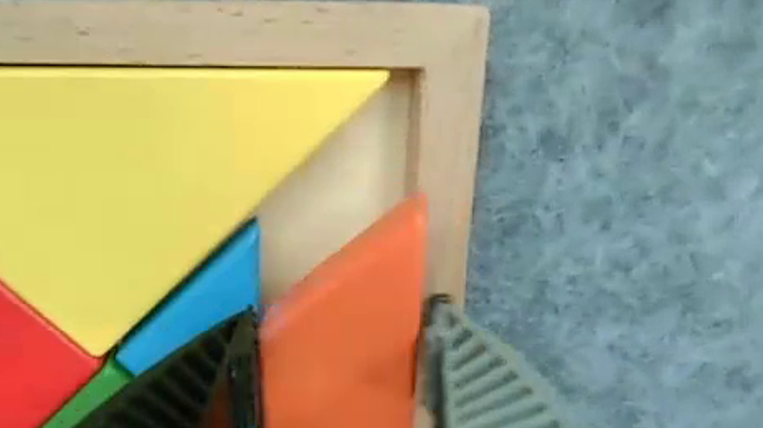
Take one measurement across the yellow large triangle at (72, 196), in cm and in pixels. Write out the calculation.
Actual size ~ 4.5 cm
Edges: (71, 337), (73, 68)
Apparent size = sqrt((73 - 71)**2 + (337 - 68)**2) = 269 px
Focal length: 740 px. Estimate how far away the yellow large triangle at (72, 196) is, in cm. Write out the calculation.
Distance = focal length * actual size / apparent size = 740 * 4.5 / 269 = 12.4 cm
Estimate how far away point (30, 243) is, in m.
0.121
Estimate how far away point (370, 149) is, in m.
0.125
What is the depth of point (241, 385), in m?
0.119
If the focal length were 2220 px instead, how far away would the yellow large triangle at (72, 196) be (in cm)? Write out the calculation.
Distance = focal length * actual size / apparent size = 2220 * 4.5 / 269 = 37.1 cm
